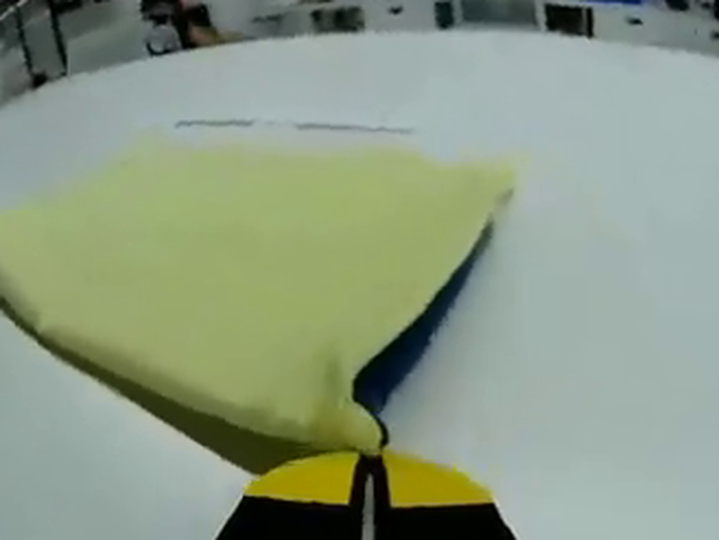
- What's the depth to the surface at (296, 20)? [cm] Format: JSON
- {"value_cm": 245}
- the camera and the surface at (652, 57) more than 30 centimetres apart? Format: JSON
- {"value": true}
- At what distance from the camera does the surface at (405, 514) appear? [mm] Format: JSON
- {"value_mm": 81}
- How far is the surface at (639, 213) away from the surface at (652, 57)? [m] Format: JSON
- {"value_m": 0.54}
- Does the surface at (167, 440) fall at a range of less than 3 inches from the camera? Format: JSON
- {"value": false}
